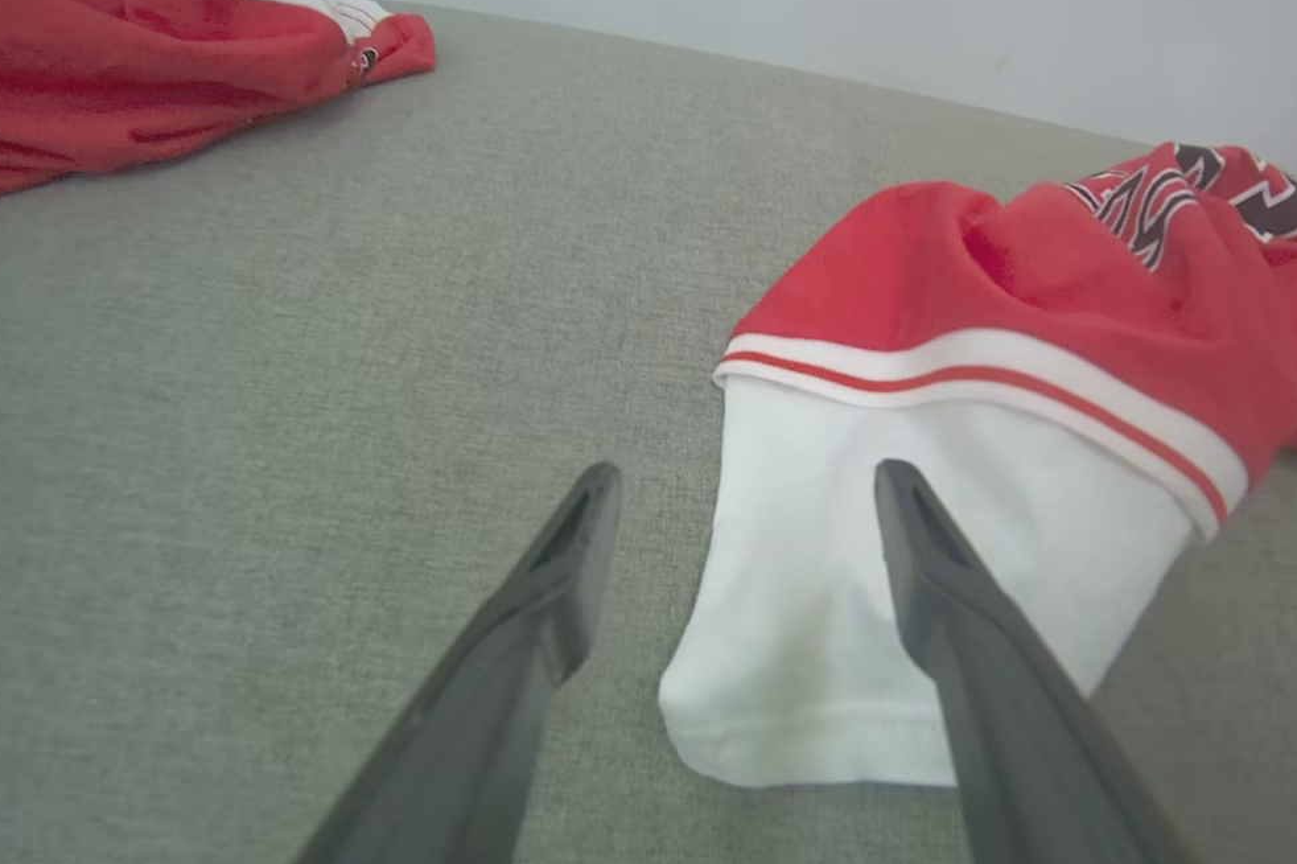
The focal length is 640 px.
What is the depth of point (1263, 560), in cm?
18.5
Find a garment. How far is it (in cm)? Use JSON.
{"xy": [1078, 344], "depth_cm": 15.0}
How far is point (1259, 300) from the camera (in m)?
0.157
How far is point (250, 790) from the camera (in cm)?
11.8
